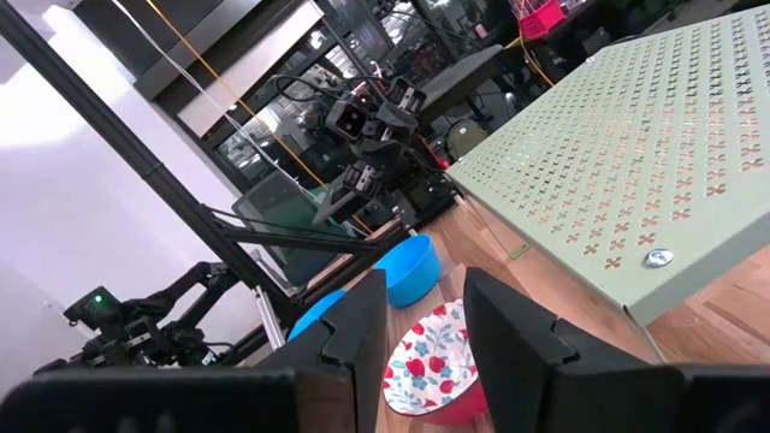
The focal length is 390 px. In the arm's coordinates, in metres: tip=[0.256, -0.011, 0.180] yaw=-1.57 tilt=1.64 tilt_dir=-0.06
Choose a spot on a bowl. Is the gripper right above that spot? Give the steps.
Bowl: pixel (431, 384)
Going straight down, the gripper lands at: (548, 427)
Gap right in the image ≈ -0.101 m
Gap up in the image ≈ 0.206 m
Image right, in the arm's axes = (cos(yaw), sin(yaw)) = (cos(-1.57), sin(-1.57)) = (0.001, -1.000)
Image up, in the arm's axes = (-sin(yaw), cos(yaw)) = (1.000, 0.001)
Move = gap right × image right + gap up × image up = -0.101 × (0.001, -1.000) + 0.206 × (1.000, 0.001) = (0.206, 0.101) m
New position = tip + move = (0.256, -0.011) + (0.206, 0.101) = (0.462, 0.090) m
Length of the move = √(0.206² + 0.101²) = 0.229 m
Lined up (within 0.02 m)? 0.229 ≥ 0.02, so no
